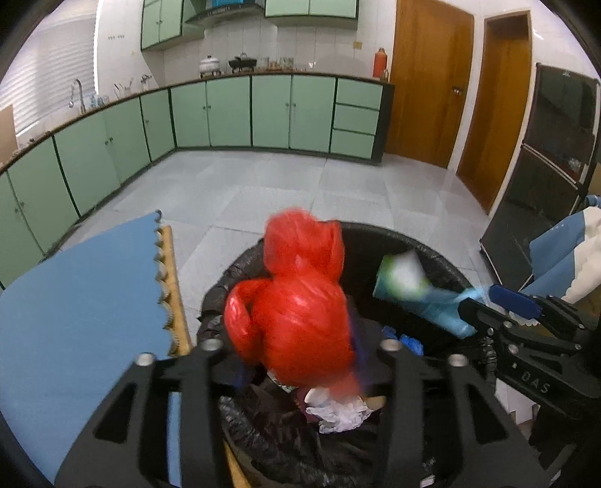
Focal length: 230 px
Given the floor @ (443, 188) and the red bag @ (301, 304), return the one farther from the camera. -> the floor
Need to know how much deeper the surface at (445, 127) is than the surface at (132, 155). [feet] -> 1.4 ft
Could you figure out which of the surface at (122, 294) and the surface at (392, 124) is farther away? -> the surface at (392, 124)
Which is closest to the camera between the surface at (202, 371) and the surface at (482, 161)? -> the surface at (202, 371)
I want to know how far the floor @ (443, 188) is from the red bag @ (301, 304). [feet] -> 7.2 ft
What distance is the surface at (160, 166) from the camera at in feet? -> 6.1 ft
